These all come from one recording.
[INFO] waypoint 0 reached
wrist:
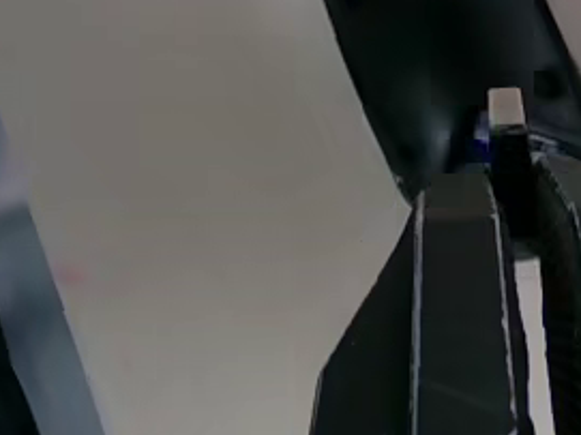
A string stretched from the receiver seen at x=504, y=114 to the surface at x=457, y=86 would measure 4.2 inches.
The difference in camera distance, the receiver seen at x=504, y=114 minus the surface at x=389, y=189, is -5.6 inches.
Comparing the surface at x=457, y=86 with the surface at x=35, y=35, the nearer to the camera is the surface at x=457, y=86.
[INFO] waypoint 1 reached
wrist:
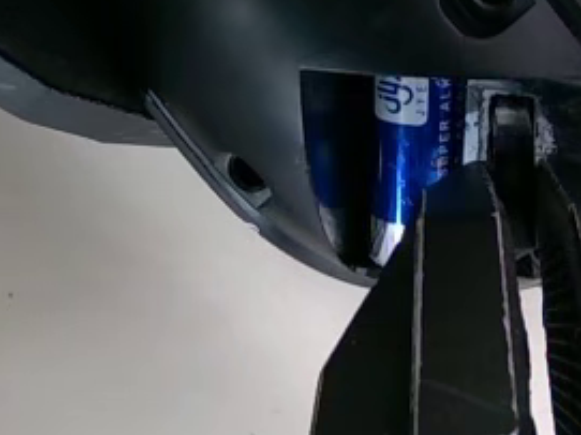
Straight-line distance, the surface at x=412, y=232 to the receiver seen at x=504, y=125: 0.9 inches.
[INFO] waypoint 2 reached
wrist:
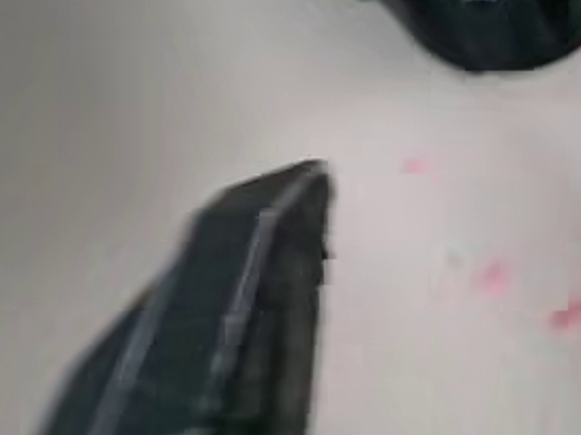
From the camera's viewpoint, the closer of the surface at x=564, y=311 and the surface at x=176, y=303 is the surface at x=176, y=303.
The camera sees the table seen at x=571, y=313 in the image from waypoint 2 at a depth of 6.5 inches.
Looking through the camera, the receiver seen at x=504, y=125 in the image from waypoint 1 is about 4.0 inches away.
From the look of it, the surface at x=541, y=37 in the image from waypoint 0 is 7.8 inches from the camera.
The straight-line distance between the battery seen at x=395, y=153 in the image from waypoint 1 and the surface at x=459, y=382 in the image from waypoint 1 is 2.0 inches.
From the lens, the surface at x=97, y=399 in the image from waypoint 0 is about 10.9 inches away.
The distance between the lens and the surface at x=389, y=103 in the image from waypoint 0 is 8.3 inches.
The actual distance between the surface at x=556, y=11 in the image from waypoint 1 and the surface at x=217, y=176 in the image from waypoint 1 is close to 2.0 inches.
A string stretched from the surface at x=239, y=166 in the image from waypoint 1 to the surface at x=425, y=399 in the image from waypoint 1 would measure 2.2 inches.
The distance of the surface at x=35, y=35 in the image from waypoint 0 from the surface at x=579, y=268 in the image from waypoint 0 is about 9.2 inches.
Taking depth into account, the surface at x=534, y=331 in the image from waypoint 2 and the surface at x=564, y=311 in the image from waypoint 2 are 0.3 inches apart.
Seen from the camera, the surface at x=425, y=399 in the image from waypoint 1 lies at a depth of 2.5 inches.
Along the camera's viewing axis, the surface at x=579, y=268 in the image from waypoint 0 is 2.7 inches out.
